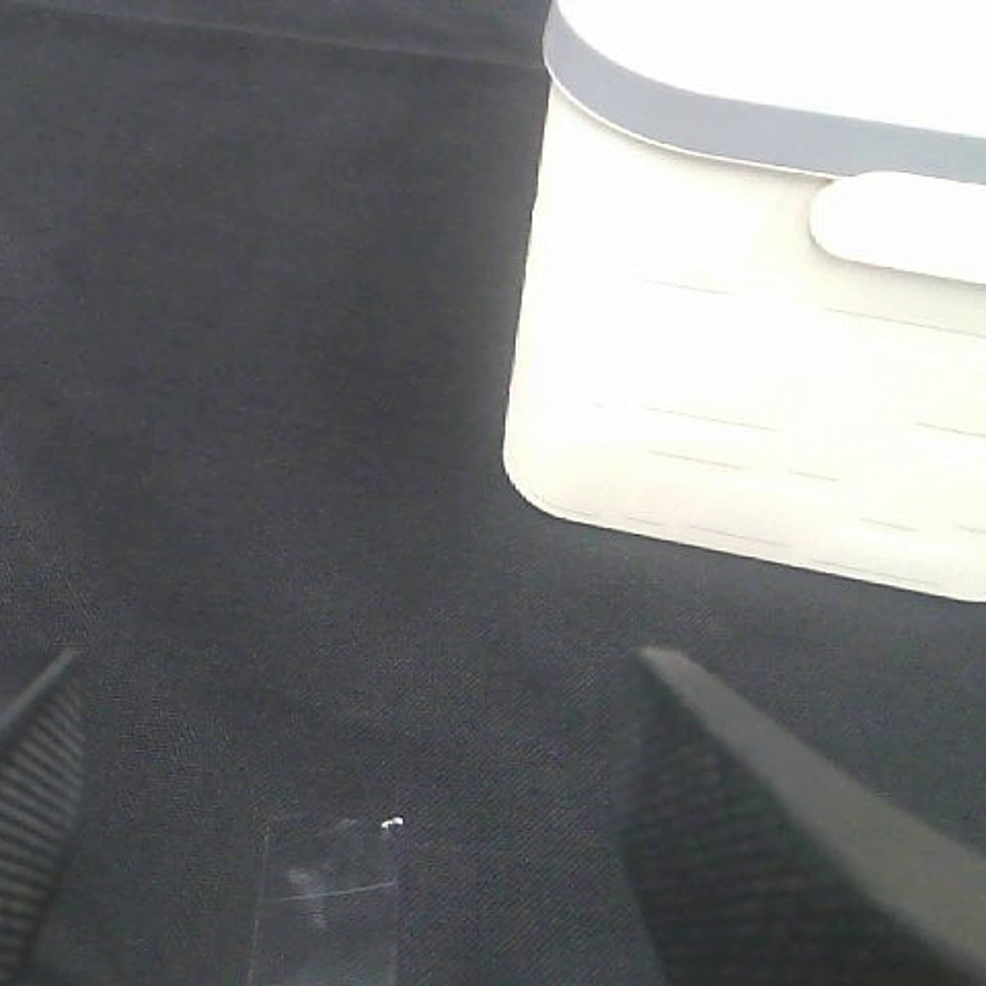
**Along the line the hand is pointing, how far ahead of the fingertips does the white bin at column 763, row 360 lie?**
about 22.2 cm

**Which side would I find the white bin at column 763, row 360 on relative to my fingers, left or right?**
right

